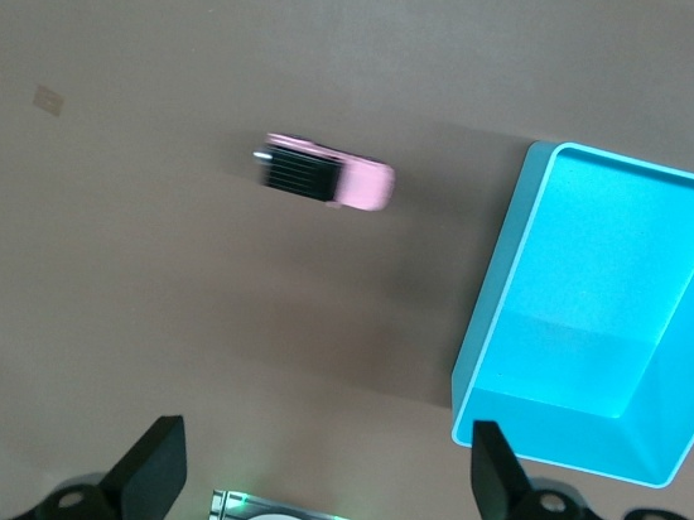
(1) Can you tell how far the spot at [216, 467] is from the camera (centimetres)? Answer in JSON.
Solution: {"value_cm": 67.5}
(2) The spot at [456, 41] — depth (centimetres)? Answer in JSON.
Solution: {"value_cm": 46.5}
(3) Looking at this photo, is the spot at [375, 365] or the spot at [123, 76] farther from where the picture was taken? Answer in JSON.
Solution: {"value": "spot at [375, 365]"}
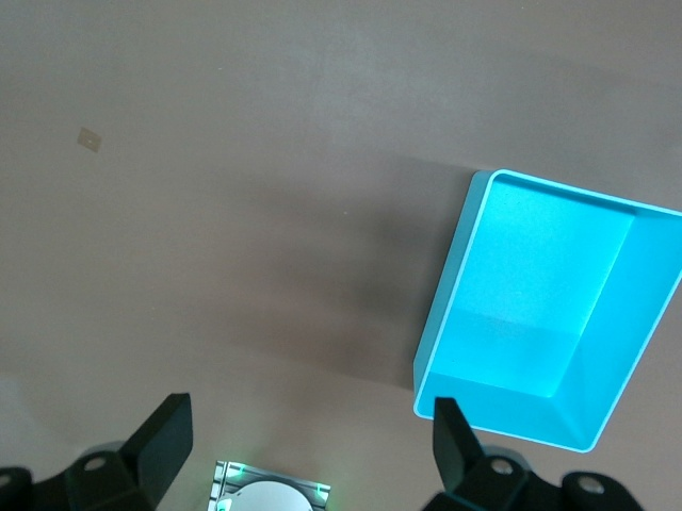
(4) Can you tell how far the spot at [540, 440] is from the camera (centimetres)? Answer in JSON.
Solution: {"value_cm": 52.1}
(5) The spot at [234, 63] — depth (centimetres)? Answer in JSON.
Solution: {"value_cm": 50.6}
(6) Looking at this photo, is the spot at [447, 181] or the spot at [155, 427] farther from where the picture was taken? Answer in JSON.
Solution: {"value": "spot at [447, 181]"}
